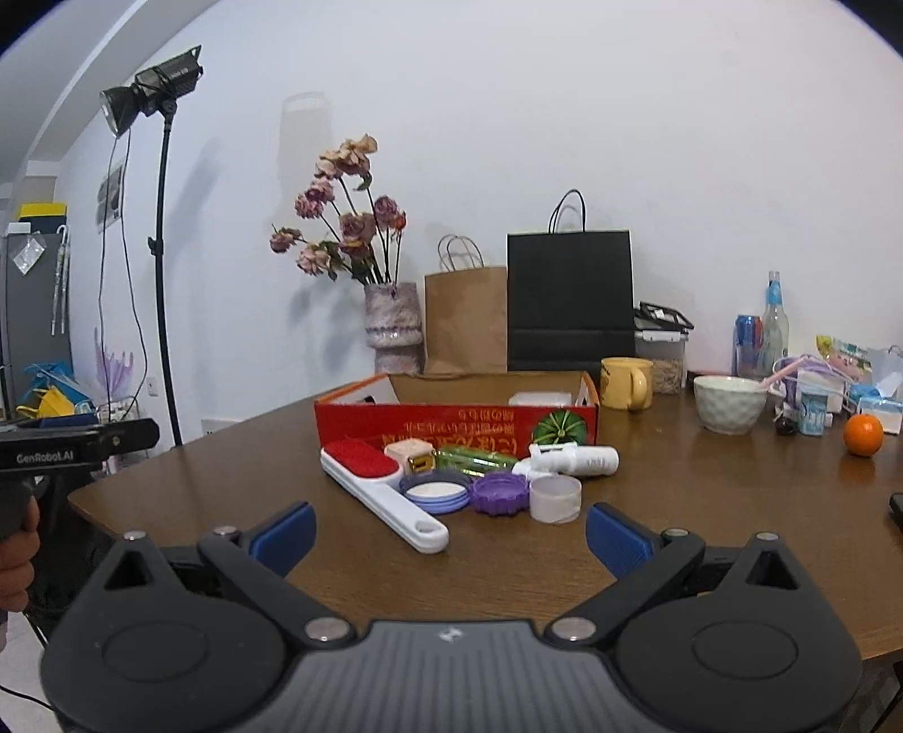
The position of the brown paper bag at (466, 319), relative to the white spray bottle at (573, 460) in the camera's left/right, up/down and forward/back directions, is 8.3 cm to the left, 24.0 cm up and 52.1 cm forward.
To place the light stand at (159, 254) at the black bag at (570, 298), the robot would have to move it horizontally to the right in the image.
If the red cardboard box at (457, 432) were picked up and set down at the white bowl at (727, 403), it would have traveled across the image to the right.
To sit at the horizontal centre of the frame, the yellow mug should move left.
